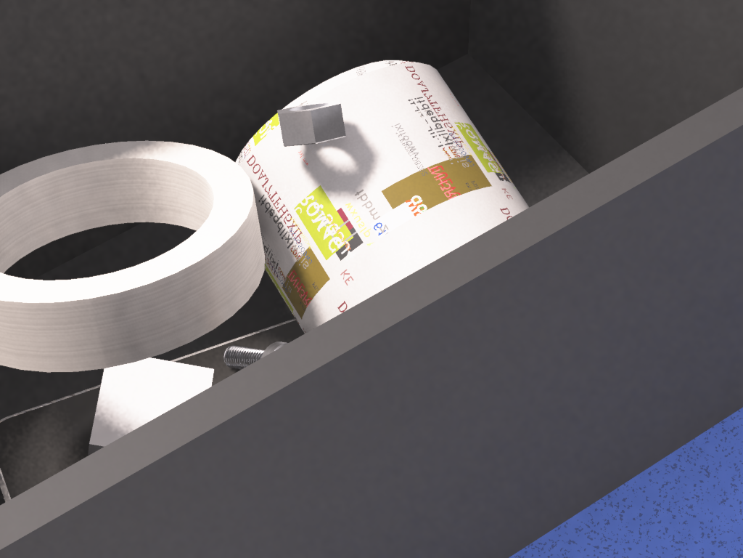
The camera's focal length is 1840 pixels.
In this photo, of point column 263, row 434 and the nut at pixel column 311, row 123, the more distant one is the nut at pixel column 311, row 123.
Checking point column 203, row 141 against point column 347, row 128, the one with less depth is point column 347, row 128.
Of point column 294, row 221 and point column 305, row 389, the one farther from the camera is point column 294, row 221.
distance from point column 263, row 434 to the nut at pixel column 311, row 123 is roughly 13.1 cm
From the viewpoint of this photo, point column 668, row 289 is 53.8 cm away.
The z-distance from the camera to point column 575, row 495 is 60.5 cm.
